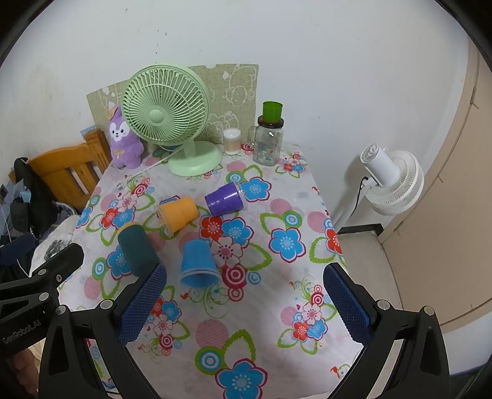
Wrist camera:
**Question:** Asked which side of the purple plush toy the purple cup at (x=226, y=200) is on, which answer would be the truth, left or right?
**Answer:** right

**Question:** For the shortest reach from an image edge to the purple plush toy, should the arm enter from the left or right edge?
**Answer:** left

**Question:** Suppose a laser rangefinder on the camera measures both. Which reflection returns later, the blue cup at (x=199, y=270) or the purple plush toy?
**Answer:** the purple plush toy

